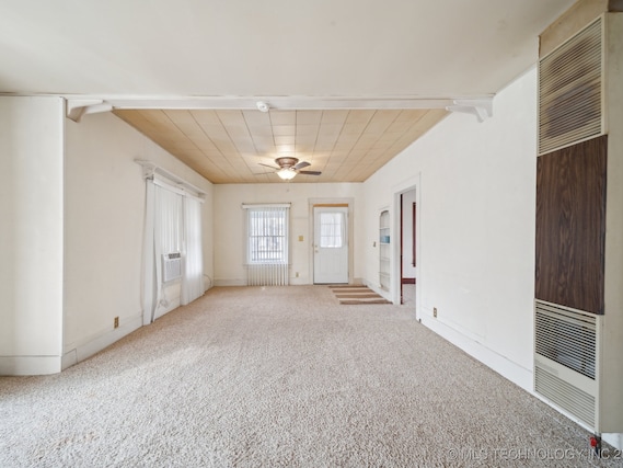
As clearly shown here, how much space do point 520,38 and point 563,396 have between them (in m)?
2.19

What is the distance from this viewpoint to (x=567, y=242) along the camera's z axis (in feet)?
5.53

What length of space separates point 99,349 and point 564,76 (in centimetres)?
435

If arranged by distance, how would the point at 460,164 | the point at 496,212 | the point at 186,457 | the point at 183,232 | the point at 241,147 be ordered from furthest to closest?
the point at 183,232
the point at 241,147
the point at 460,164
the point at 496,212
the point at 186,457

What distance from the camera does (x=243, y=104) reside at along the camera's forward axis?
2588mm

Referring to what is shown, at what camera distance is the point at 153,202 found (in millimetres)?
3855

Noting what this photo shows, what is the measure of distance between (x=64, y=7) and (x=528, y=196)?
10.7 ft

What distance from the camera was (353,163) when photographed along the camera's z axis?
17.2 ft

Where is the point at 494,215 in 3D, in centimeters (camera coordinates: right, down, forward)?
(163, -17, 263)

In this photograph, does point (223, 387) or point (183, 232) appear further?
point (183, 232)

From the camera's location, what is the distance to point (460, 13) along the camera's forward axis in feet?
5.36

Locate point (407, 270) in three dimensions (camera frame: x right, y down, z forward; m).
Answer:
(2.65, 1.00, 8.02)

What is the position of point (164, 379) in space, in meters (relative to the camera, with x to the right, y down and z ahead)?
(-1.22, 1.20, 2.27)

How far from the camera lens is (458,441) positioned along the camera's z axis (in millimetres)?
1661

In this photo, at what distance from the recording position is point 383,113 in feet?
10.1

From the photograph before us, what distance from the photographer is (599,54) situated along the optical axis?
1526mm

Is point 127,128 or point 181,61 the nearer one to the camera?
point 181,61

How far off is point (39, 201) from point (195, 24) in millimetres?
2095

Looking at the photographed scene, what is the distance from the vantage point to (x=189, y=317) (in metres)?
4.13

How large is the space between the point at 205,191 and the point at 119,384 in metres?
4.70

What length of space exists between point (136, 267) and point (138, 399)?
1974mm

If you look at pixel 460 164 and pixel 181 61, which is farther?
pixel 460 164

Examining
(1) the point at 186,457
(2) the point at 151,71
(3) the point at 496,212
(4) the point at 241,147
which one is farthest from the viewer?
(4) the point at 241,147
